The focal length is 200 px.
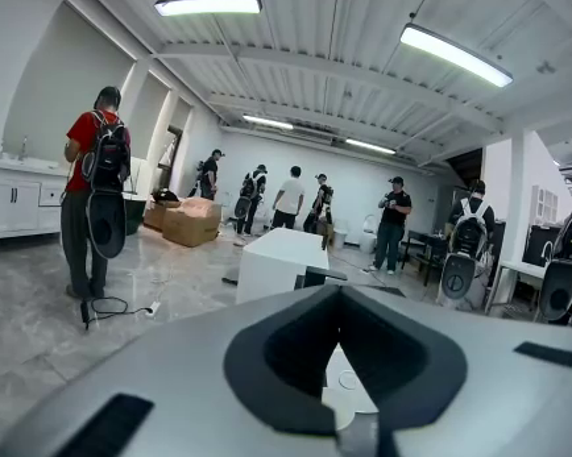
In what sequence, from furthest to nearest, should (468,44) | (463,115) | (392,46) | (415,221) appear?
(415,221) → (463,115) → (392,46) → (468,44)

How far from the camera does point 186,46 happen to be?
212.9cm

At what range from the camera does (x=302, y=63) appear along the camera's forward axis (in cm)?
196.8

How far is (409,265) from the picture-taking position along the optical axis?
3809mm

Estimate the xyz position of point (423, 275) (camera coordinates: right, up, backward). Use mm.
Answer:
(2502, -999, -3181)

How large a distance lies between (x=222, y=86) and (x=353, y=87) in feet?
8.72

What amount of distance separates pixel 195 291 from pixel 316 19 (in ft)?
9.72

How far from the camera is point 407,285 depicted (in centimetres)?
278.6

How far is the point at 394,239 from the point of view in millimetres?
3102

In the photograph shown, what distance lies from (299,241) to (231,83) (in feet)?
10.62

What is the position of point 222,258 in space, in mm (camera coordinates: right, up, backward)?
(-914, -441, -2940)

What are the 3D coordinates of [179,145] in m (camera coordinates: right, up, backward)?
(-2.458, 1.746, -4.169)

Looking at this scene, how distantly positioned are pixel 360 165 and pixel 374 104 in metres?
1.74

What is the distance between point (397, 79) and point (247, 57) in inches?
79.09

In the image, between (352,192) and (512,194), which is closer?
(512,194)

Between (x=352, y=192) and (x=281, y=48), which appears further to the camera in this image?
(x=352, y=192)

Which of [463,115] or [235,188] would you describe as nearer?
[463,115]

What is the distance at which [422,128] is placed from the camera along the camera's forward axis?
111.69 inches

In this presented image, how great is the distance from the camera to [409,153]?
11.796ft

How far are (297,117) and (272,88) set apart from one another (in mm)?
798

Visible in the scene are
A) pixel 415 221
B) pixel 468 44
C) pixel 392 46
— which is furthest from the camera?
pixel 415 221

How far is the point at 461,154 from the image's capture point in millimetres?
2885

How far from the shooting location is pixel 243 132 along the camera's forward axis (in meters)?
4.57
